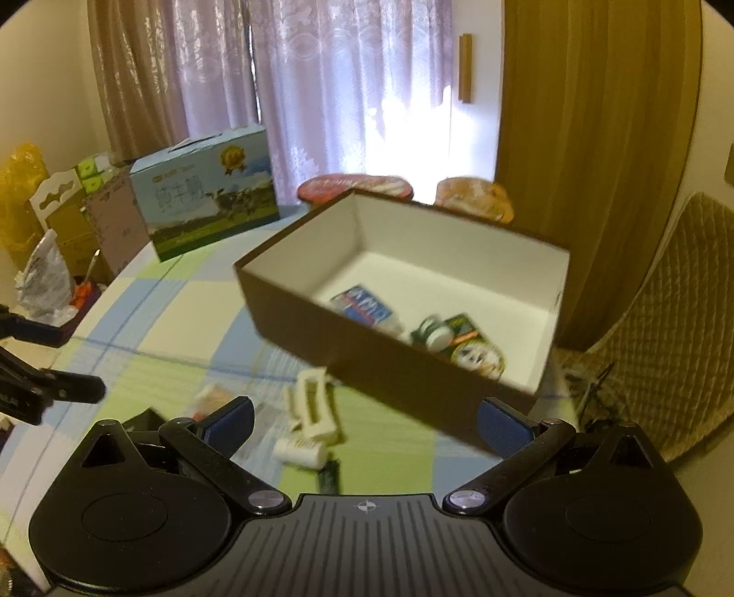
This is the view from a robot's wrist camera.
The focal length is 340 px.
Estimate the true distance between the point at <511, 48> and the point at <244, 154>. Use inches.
About 21.4 inches.
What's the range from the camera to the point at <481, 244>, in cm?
About 44.8 centimetres.
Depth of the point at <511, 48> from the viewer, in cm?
About 44.2 centimetres.
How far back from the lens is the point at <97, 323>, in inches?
About 19.3 inches.
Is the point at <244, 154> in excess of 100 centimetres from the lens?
No.
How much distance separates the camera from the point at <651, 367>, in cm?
About 58.6 centimetres.
